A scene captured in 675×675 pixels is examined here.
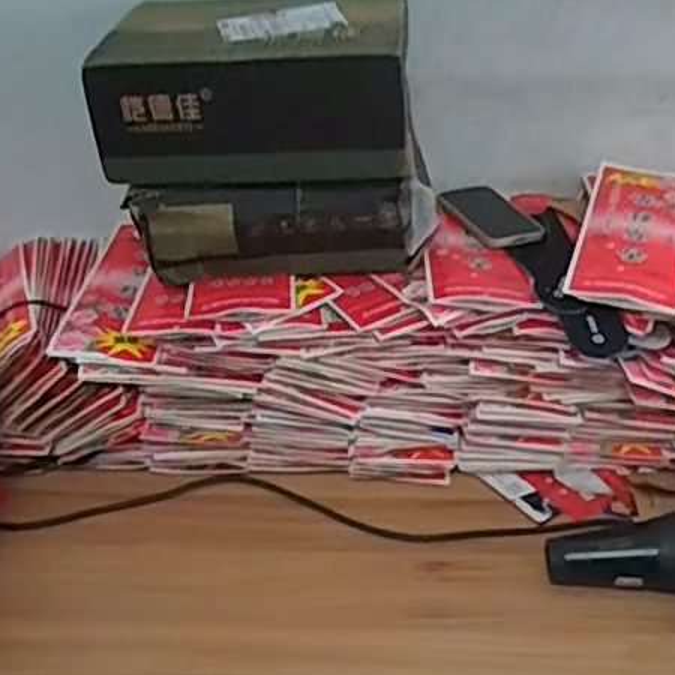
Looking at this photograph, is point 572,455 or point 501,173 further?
point 501,173

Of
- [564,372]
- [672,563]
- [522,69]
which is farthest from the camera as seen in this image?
[522,69]

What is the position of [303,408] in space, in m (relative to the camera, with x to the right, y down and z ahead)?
(-0.039, 0.083, 1.002)

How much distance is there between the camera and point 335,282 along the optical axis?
3.234 ft

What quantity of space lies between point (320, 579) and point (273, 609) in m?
0.064

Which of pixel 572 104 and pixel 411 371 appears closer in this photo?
pixel 411 371

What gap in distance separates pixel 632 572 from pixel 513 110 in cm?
58.2

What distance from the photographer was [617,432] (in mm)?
997

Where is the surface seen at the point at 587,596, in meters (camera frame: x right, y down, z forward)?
(0.260, 0.269, 0.884)

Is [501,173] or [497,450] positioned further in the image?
[501,173]

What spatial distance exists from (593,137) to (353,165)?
1.251ft

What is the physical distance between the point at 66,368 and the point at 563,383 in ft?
1.824

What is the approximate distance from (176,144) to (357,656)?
543mm

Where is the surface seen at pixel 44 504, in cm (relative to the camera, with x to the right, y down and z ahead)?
(-34.3, 19.5, 100.8)

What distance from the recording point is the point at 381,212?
929 mm

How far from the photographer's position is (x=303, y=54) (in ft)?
2.869

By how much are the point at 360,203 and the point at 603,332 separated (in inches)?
11.26

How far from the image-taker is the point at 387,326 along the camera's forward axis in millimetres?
927

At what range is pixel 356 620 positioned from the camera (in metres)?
0.859

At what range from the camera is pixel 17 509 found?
3.323ft

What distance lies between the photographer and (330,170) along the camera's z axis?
896mm

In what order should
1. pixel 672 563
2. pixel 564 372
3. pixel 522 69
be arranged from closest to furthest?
pixel 672 563 < pixel 564 372 < pixel 522 69

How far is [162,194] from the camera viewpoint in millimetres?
922
